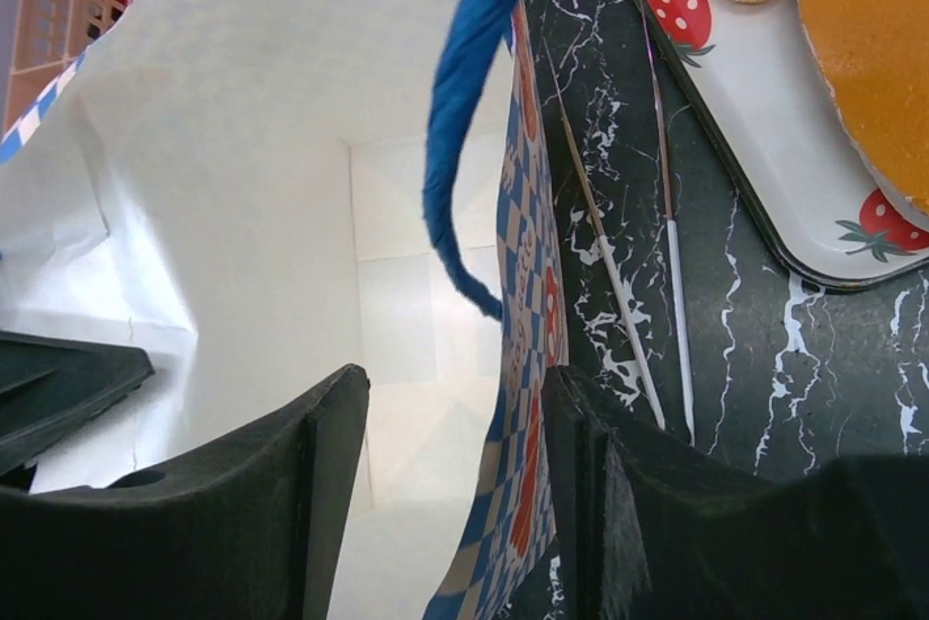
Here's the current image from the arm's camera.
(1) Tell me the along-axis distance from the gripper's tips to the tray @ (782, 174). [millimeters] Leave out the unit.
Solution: 200
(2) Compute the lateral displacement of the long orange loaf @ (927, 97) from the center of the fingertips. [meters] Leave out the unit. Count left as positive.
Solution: -0.230
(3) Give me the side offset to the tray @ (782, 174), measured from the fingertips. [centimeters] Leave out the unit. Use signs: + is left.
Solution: -19.4
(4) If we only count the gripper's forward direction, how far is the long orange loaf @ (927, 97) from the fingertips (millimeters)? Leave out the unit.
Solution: 173
